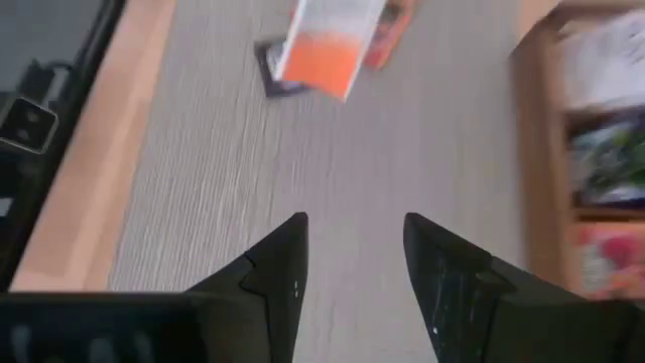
Tell me how far into the scene the point at x=86, y=274 sits, measured from the camera. (Unit: m)
Answer:
0.287 m
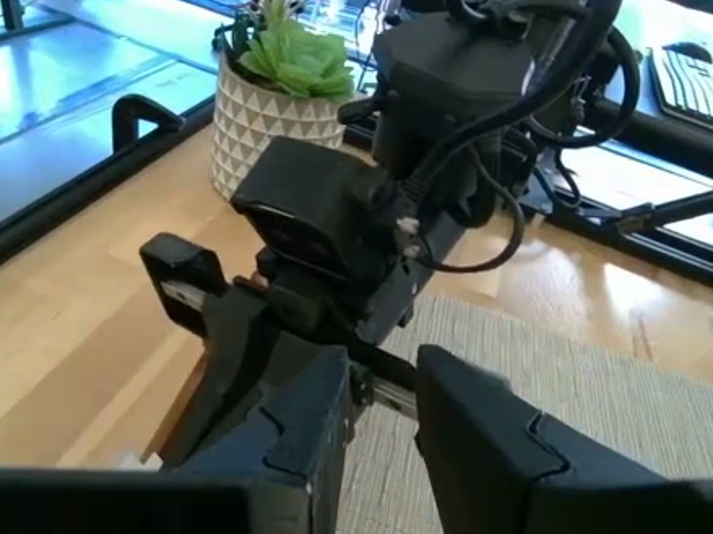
Tell me how far into the scene the point at x=650, y=309 sits, measured from the camera. (Unit: m)
Answer:
0.579 m
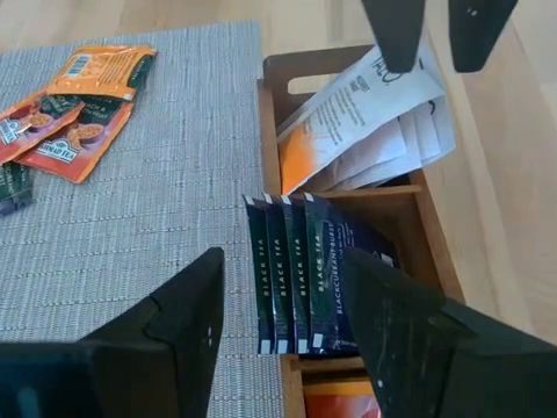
Tell me how far into the scene the point at x=128, y=58 sits, measured from the camera. (Unit: m)
Answer:
0.302 m
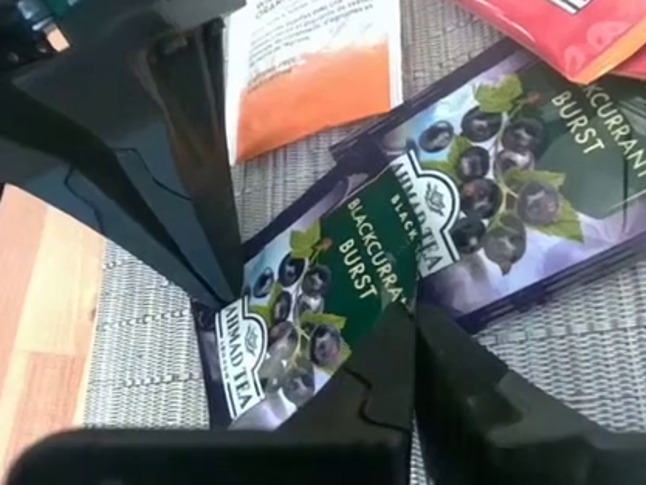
Tell me how far into the scene the point at x=625, y=298 sits, measured from the camera. (Unit: m)
Answer:
0.096 m
